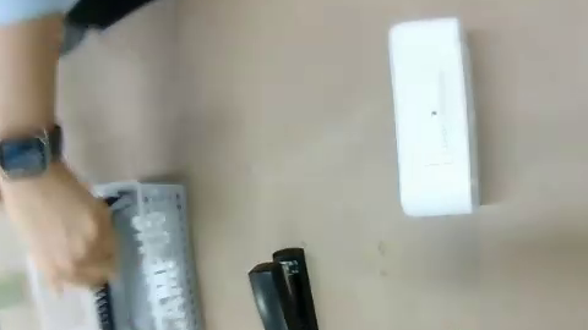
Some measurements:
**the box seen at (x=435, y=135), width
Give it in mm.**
Around 53mm.

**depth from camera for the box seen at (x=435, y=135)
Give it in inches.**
Around 10.8in.

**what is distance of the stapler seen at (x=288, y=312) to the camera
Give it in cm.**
Around 38.7cm.

